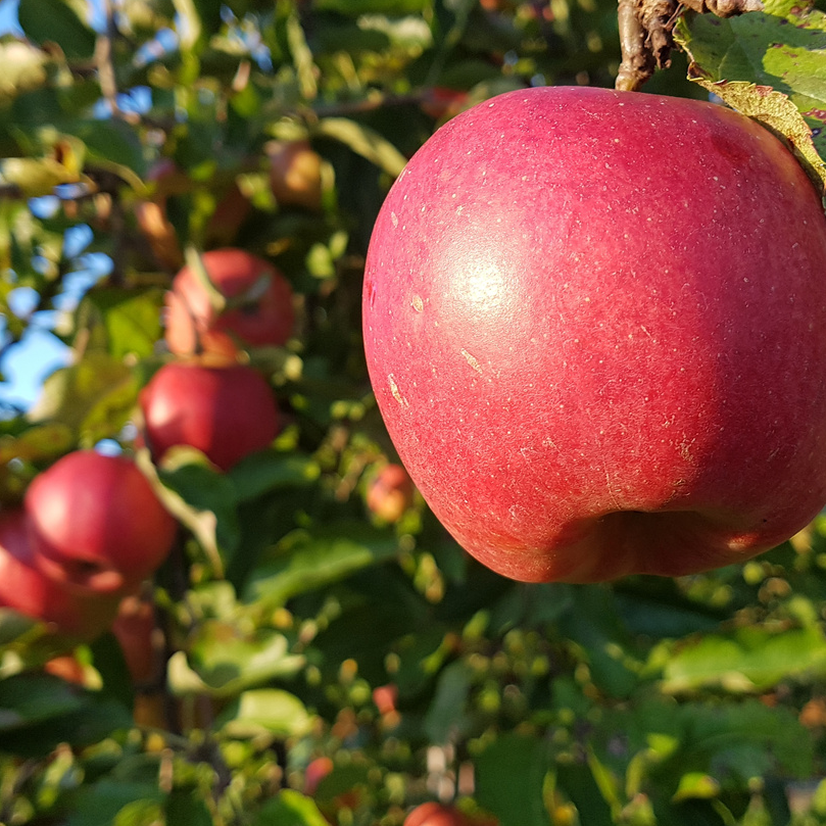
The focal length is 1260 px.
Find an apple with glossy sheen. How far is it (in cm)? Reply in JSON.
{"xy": [611, 335], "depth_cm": 19.4}
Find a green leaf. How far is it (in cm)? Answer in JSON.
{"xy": [811, 88], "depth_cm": 19.8}
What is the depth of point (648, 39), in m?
0.21
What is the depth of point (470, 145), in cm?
20.9
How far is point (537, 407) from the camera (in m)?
0.20
